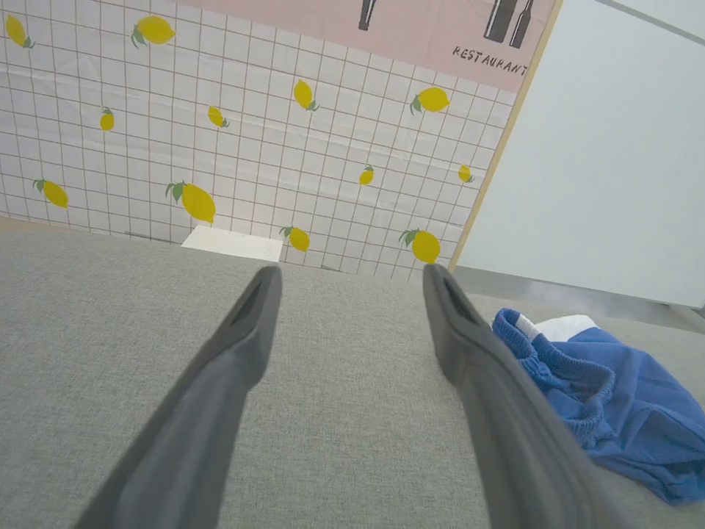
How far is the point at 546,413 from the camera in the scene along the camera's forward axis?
66 millimetres

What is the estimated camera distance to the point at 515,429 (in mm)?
64

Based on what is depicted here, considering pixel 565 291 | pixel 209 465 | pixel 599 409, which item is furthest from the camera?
pixel 565 291

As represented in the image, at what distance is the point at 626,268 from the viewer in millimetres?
1261

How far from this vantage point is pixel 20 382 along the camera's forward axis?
209mm

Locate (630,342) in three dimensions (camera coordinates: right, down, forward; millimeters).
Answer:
(344, 96, 449)

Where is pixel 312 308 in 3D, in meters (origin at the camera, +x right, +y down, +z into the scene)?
(-0.039, 0.042, 0.346)

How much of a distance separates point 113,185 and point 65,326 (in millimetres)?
709

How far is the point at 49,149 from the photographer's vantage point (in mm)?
762

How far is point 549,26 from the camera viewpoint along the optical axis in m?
0.734

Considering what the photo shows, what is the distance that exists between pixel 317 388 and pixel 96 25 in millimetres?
840

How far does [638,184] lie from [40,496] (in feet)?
4.728

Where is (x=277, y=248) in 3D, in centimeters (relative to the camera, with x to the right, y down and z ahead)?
(-18.9, -4.2, 88.9)

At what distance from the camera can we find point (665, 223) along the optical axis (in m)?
1.178

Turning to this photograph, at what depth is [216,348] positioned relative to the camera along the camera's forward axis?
77 millimetres

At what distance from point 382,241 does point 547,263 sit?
0.641 metres

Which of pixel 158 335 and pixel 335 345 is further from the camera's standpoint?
pixel 335 345

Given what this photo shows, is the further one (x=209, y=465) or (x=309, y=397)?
(x=309, y=397)

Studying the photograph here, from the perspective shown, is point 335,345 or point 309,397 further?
point 335,345

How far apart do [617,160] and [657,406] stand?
1069 mm

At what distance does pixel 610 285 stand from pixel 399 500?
140.7 cm

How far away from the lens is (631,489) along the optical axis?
0.251 m

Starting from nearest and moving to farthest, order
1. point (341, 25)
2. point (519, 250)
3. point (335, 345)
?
point (335, 345) < point (341, 25) < point (519, 250)
